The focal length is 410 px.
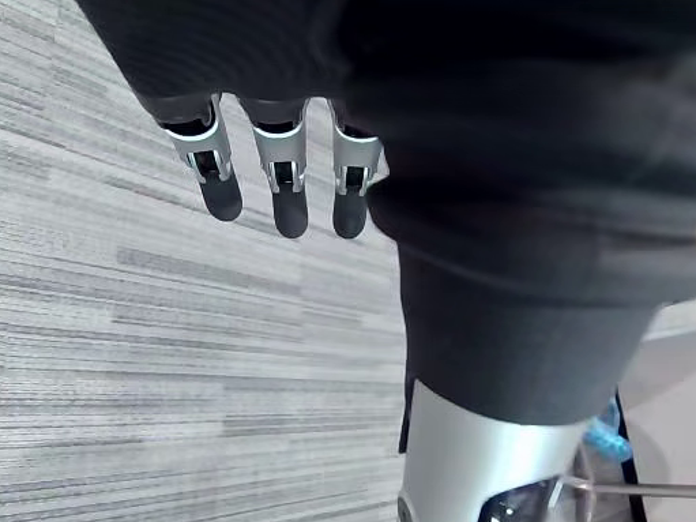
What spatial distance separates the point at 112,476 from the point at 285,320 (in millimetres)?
331

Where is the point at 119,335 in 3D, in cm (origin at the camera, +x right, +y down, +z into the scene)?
(-30.6, 10.1, 55.9)

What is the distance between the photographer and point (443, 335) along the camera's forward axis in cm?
6.2

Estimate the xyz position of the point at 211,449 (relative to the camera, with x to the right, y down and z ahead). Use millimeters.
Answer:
(-199, 275, 593)

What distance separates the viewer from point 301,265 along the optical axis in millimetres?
792

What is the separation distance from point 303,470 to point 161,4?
0.728 metres

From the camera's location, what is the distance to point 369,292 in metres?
0.889

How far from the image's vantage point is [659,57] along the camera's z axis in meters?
0.046

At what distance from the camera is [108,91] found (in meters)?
0.639

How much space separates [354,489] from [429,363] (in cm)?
77.8

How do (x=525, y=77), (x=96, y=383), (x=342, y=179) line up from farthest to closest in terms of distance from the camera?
(x=96, y=383)
(x=342, y=179)
(x=525, y=77)

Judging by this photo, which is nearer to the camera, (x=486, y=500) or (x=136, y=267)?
(x=486, y=500)

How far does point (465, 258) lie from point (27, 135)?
0.676m

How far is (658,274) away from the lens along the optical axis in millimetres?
56

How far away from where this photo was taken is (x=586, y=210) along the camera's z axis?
2.04 inches

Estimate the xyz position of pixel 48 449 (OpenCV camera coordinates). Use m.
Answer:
(-0.346, 0.218, 0.477)

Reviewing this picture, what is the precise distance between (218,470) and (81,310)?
0.291 meters

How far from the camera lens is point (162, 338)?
592 mm

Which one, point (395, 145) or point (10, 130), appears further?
point (10, 130)

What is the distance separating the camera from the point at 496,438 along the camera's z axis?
64 mm

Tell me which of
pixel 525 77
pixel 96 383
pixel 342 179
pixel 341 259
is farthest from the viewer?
pixel 341 259

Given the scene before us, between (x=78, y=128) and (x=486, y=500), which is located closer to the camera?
(x=486, y=500)

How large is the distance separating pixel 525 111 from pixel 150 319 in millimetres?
626
